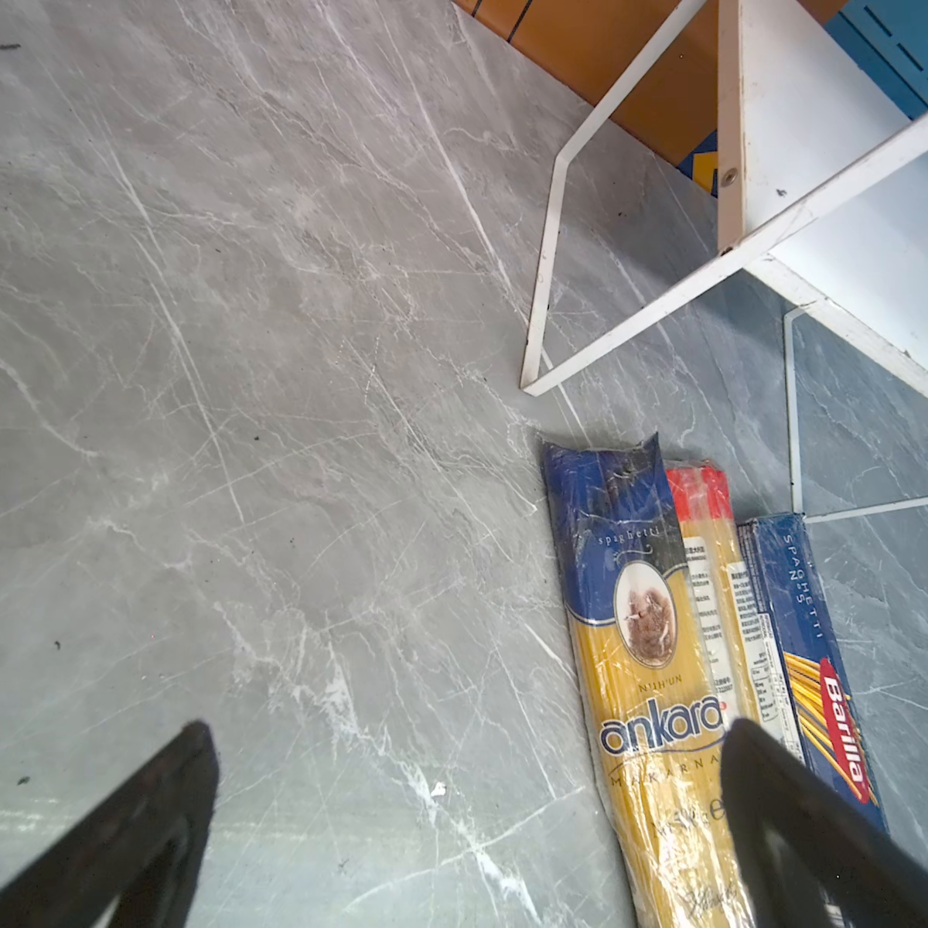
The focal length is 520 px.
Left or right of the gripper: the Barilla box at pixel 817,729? Right.
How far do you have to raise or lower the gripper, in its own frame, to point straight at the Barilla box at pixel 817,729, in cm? 21.7 centimeters down.
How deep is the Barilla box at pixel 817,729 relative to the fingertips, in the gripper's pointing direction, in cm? 16.6 centimeters.
